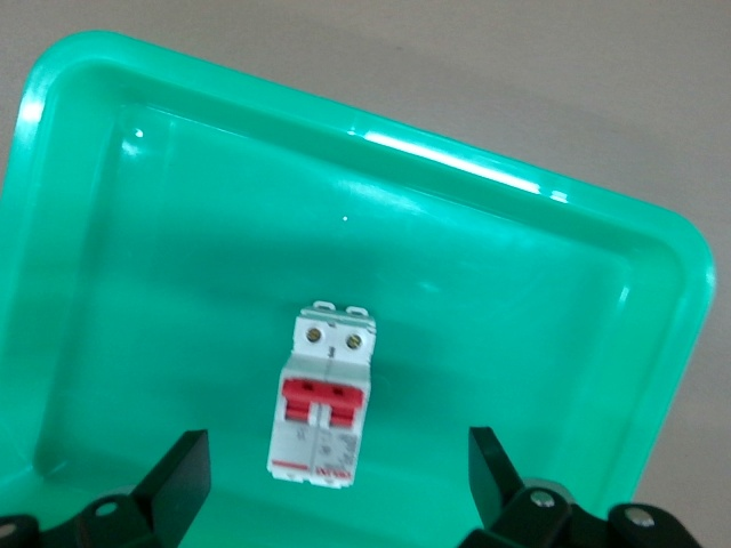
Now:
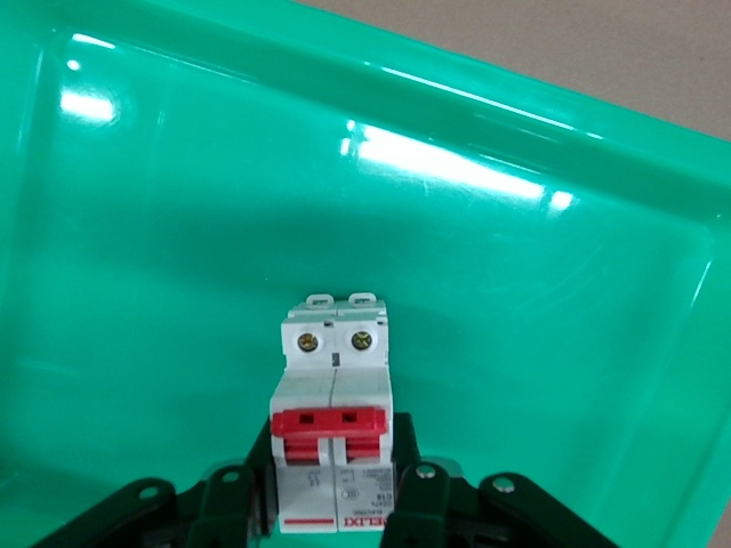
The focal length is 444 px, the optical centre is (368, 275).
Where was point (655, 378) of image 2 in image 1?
[591, 378]
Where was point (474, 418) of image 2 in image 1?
[448, 411]
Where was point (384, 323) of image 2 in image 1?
[373, 333]
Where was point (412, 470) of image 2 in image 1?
on the gripper
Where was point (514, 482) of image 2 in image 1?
on the gripper
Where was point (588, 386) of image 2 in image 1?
[539, 384]
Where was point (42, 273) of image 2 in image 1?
[101, 291]
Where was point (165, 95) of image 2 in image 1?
[205, 154]
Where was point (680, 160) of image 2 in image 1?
[595, 209]
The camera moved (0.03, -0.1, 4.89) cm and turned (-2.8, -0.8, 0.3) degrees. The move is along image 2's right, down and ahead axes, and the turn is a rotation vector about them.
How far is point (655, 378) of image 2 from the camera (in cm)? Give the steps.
Match in image 1: (591, 378)
Lens distortion: small
Corrected for the turn = (591, 378) rotated by (2.8, 0.8, -0.3) degrees = (597, 355)
Parallax in x = 597 - 655 = -58 px
Pixels from centre = 597 - 368 = 229 px
Depth = (focal length × move right - pixels from centre × move ahead) / parallax = (444 × 0.03 - 229 × 4.89) / (-58) = (13.32 - 1119.81) / (-58) = -1106.49 / (-58) = 19.1 cm
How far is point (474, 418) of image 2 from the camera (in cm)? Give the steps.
Match in image 1: (448, 411)
Lens distortion: small
Corrected for the turn = (448, 411) rotated by (2.8, 0.8, -0.3) degrees = (454, 387)
Parallax in y = 387 - 418 = -31 px
Pixels from centre = 387 - 275 = 112 px
Depth = (focal length × move down - pixels from centre × move ahead) / parallax = (444 × (-0.1) - 112 × 4.89) / (-31) = (-44.4 - 547.68) / (-31) = -592.08 / (-31) = 19.1 cm
